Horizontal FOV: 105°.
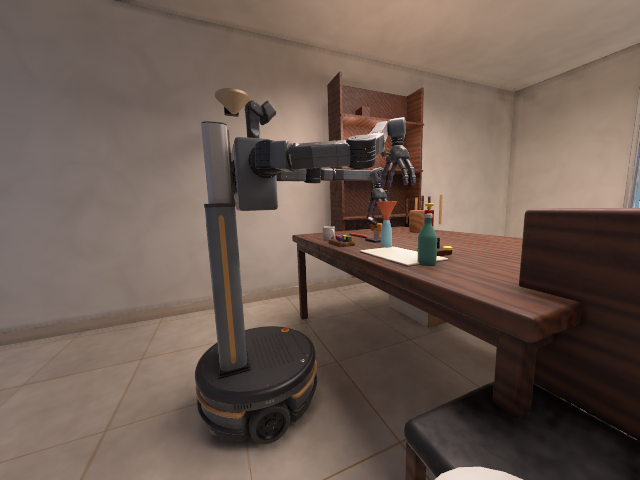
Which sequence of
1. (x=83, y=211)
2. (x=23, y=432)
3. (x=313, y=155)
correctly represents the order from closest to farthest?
(x=313, y=155)
(x=23, y=432)
(x=83, y=211)

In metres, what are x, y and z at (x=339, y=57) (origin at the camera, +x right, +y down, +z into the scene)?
(0.219, -2.045, 2.752)

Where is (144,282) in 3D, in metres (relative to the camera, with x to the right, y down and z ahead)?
(-1.634, 0.396, 2.286)

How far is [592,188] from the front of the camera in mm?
3200

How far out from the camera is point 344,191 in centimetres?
272.5

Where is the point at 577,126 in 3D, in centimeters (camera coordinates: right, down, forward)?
(344.1, -151.7, 328.2)

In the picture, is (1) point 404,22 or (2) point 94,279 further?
(1) point 404,22

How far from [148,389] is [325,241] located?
4.435 ft

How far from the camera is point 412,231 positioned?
6.654 feet

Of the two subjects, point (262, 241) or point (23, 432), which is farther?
point (262, 241)

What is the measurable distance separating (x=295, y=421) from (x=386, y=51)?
11.440 feet

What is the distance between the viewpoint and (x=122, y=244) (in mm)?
2189

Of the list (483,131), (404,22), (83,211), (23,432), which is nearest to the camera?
(23,432)

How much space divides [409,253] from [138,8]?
2.913 meters

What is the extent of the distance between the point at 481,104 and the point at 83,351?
17.627 ft

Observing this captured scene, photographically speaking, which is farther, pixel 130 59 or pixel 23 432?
pixel 130 59

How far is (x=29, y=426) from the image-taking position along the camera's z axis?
1182 millimetres

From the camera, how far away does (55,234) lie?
6.592 feet

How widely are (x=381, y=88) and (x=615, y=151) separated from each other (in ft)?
9.680

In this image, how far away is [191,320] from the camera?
2256 mm

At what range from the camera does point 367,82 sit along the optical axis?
9.576ft

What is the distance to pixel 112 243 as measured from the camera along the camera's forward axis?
2160 millimetres

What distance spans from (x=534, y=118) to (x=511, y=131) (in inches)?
12.70
